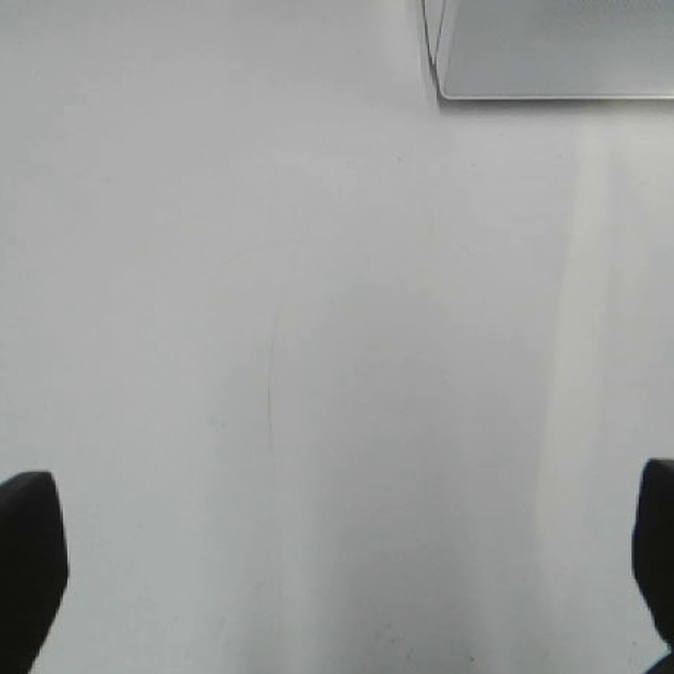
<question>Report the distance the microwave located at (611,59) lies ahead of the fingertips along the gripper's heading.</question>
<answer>36.5 cm</answer>
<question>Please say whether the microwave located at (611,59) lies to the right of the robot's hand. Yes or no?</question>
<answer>Yes</answer>
